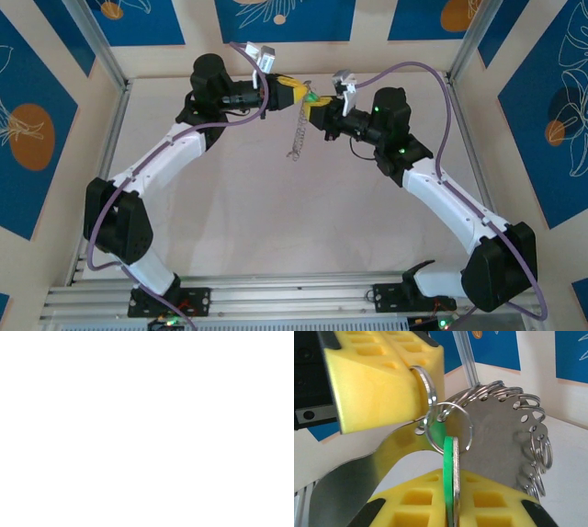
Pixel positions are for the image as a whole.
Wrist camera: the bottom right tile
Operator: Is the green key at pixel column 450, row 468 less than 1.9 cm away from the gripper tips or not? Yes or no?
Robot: No.
